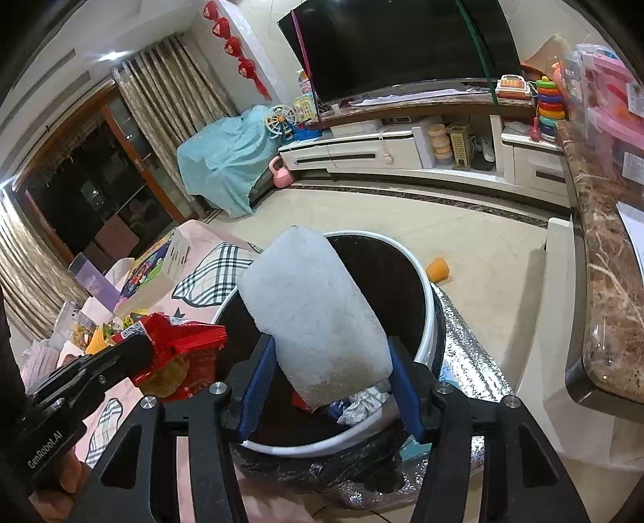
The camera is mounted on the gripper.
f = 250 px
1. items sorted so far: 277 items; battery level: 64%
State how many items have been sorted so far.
277 items have been sorted so far.
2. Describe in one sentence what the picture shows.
A black gripper holds a whitish, rounded block over a lined bin in a living room with a TV, curtains and scattered household items.
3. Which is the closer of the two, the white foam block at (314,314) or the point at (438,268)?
The white foam block is in front.
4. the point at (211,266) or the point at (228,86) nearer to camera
the point at (211,266)
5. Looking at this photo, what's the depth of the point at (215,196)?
185.4 centimeters from the camera.
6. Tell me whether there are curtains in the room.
Yes, there are.
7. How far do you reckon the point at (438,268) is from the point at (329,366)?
Looks like 71.4 centimeters.
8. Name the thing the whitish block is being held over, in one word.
Bin
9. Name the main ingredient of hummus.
Chickpeas
